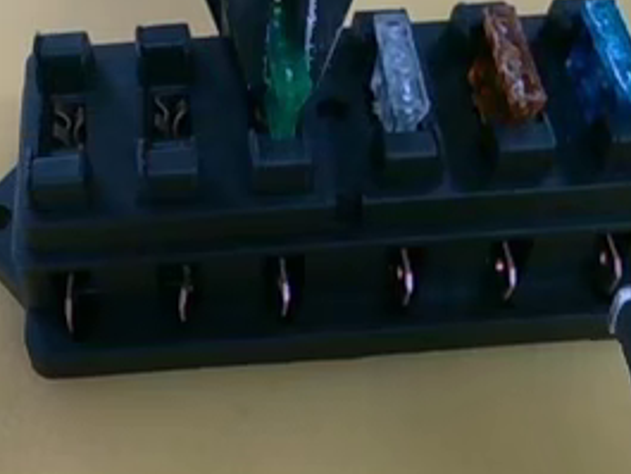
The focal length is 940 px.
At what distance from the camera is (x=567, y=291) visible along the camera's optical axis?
0.491 feet

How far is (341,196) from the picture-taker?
134mm

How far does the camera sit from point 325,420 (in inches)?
5.64

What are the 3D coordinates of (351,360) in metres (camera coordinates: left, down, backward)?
(-0.005, 0.020, -0.149)

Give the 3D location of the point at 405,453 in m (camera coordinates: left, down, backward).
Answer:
(-0.013, 0.032, -0.141)

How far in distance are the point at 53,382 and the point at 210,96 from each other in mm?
51

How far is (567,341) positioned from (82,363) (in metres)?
0.077

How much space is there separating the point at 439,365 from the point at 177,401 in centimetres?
4.1

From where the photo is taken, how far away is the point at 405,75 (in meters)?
0.136

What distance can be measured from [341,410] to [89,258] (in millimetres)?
45

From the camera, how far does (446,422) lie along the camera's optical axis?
5.67 inches

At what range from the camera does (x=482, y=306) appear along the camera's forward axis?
0.146 m

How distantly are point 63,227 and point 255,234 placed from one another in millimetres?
27

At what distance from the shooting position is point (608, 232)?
0.142m

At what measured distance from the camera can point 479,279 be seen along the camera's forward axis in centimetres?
14.7

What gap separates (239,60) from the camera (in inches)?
5.03

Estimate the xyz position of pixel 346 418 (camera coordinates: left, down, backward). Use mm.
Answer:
(-4, 28, -144)

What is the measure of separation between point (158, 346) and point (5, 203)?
3.8 centimetres
